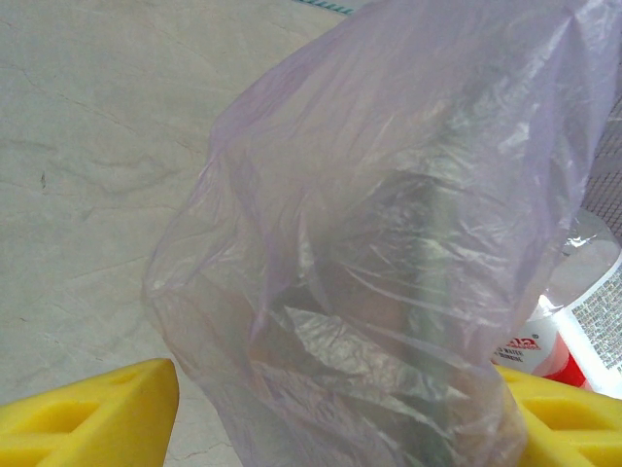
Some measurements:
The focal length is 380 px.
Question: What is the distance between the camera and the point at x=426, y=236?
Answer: 6.3 centimeters.

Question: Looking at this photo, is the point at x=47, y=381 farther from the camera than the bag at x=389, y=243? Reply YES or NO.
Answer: YES.

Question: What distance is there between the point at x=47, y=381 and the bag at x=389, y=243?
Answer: 30.4 centimeters.

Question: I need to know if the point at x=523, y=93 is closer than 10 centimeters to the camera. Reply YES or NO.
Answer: YES.

